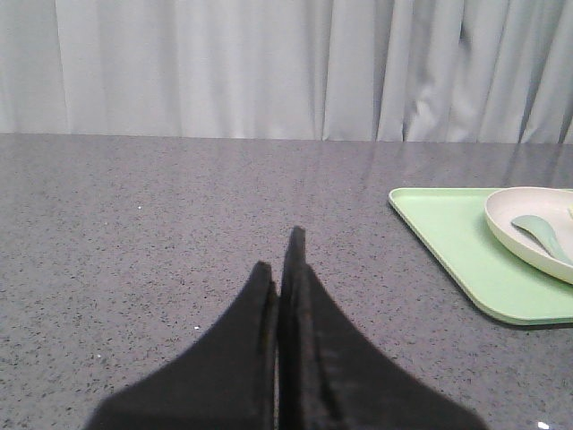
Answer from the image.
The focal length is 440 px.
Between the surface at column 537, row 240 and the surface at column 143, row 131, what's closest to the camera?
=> the surface at column 537, row 240
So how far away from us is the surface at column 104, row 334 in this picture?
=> 33.6 centimeters
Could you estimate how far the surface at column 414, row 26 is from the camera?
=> 77.8 centimeters
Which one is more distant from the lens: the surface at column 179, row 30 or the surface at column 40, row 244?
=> the surface at column 179, row 30
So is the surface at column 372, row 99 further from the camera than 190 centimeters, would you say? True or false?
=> false
